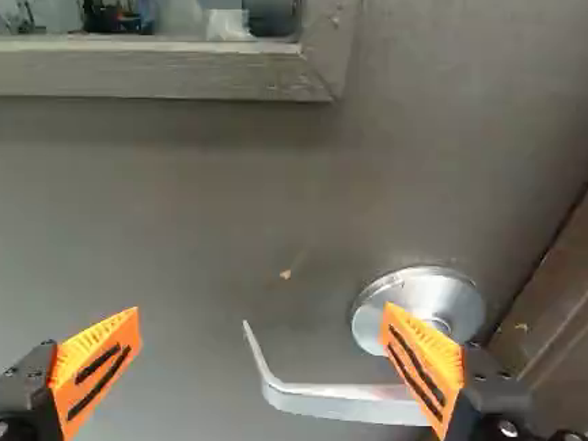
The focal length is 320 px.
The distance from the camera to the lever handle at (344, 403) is 175 millimeters.
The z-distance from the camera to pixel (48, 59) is 133 millimeters.
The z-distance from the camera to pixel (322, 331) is 244 millimeters.
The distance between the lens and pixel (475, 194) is 189 millimeters.
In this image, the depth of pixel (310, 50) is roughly 138 millimeters.
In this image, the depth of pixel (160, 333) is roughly 239 millimeters.
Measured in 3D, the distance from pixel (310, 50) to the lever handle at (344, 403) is 175 millimeters.
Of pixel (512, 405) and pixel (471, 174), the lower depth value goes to pixel (512, 405).
